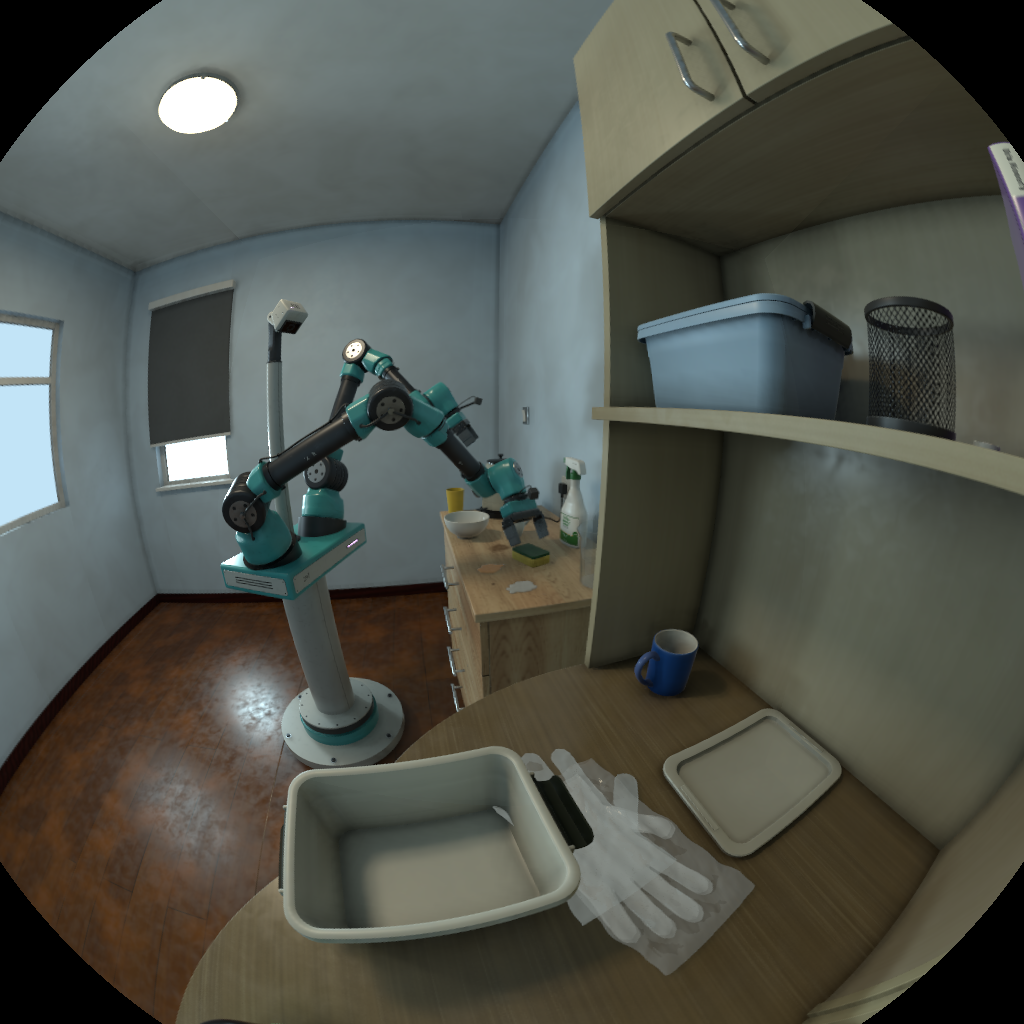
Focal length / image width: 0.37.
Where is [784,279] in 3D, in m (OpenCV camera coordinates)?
(0.426, -0.364, 0.394)

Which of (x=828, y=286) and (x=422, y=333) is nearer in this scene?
(x=828, y=286)

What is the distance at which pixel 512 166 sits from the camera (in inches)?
52.05

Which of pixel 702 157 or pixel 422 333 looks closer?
pixel 702 157

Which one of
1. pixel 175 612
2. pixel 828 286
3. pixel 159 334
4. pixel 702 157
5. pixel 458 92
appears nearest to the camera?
pixel 702 157

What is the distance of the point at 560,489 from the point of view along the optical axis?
135.6cm

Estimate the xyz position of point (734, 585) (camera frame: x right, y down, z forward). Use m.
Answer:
(0.407, 0.134, 0.592)

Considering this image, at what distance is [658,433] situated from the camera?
1.833 ft

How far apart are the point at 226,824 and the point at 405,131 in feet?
9.120

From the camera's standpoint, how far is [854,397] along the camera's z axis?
0.333 meters

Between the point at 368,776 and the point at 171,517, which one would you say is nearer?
the point at 368,776

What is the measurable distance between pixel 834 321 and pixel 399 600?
8.332ft

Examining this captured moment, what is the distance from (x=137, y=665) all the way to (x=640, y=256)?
9.295 feet

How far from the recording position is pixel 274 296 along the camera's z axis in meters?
1.751

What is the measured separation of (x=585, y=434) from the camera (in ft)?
3.930

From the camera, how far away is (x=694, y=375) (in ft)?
1.234

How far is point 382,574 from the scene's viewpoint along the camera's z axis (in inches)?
94.67

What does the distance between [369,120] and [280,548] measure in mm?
1728

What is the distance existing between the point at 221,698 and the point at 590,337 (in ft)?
7.245

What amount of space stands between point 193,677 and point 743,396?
239.1 cm

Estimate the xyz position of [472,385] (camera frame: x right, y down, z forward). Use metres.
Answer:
(-0.249, -0.797, 2.255)

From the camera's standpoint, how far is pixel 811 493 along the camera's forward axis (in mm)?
426

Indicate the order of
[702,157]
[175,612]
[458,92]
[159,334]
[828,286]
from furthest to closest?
[175,612], [159,334], [458,92], [828,286], [702,157]
